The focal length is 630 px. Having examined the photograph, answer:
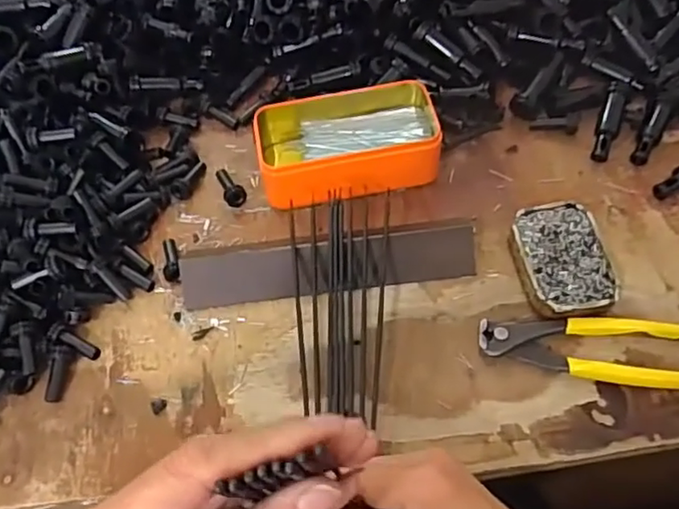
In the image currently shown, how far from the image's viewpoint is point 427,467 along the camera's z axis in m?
0.326

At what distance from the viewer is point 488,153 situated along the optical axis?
1.737ft

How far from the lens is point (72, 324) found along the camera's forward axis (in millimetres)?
454

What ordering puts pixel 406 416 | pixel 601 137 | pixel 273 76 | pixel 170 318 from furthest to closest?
pixel 273 76 > pixel 601 137 > pixel 170 318 > pixel 406 416

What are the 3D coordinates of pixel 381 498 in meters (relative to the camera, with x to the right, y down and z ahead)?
(0.022, 0.127, 0.323)

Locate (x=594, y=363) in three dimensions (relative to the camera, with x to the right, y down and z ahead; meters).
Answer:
(0.169, 0.073, 0.419)

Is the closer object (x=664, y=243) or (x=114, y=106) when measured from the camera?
(x=664, y=243)

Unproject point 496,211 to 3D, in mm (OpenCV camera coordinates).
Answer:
(123, -33, 496)

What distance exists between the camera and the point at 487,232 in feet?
1.605

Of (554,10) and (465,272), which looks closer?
(465,272)

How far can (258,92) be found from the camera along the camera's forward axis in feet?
1.889

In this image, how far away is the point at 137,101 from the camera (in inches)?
21.36

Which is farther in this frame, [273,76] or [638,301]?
[273,76]

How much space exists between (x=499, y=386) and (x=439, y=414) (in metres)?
0.045

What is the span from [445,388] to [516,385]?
0.048m

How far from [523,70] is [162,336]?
377mm

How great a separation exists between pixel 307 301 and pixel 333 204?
8.1 cm

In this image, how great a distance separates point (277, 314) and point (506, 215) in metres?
0.195

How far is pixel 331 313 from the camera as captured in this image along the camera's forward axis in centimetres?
44.1

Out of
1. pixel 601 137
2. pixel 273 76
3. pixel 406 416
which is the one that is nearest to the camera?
pixel 406 416

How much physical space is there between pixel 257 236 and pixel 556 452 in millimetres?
267

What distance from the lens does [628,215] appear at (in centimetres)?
48.8

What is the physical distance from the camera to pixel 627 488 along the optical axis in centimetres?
104.2
